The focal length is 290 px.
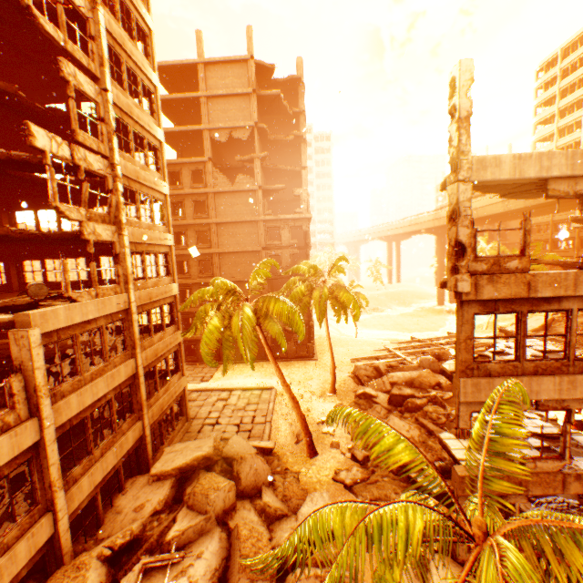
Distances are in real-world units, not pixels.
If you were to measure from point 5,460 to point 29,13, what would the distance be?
43.1ft

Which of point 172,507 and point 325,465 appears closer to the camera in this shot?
point 172,507

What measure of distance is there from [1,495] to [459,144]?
17.6 meters

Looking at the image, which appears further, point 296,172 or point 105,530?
point 296,172

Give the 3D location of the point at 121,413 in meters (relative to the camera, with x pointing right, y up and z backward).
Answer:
(-8.49, -6.08, -14.56)

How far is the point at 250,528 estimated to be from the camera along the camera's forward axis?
967 cm

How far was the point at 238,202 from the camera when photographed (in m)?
30.6

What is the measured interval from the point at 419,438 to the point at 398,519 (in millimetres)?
13137

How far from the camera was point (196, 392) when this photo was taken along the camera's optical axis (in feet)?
79.2

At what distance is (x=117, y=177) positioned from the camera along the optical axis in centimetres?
1270

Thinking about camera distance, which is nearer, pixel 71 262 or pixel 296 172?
pixel 296 172

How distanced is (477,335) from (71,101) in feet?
162

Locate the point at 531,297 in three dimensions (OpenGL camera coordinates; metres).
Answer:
(6.68, -0.16, -8.12)

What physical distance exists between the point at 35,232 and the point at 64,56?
29.7 ft

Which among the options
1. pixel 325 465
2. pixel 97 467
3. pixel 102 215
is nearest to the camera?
pixel 97 467

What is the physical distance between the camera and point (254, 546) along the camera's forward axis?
360 inches

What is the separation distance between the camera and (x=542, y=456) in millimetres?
8828

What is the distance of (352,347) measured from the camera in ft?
118

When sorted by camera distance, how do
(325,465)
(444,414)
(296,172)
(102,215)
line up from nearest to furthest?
(102,215) → (325,465) → (444,414) → (296,172)

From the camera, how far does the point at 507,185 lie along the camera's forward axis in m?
8.84

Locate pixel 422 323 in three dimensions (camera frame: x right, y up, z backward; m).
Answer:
(25.34, -6.27, -56.50)

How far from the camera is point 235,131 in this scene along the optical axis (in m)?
29.8

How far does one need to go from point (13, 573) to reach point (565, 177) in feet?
58.4
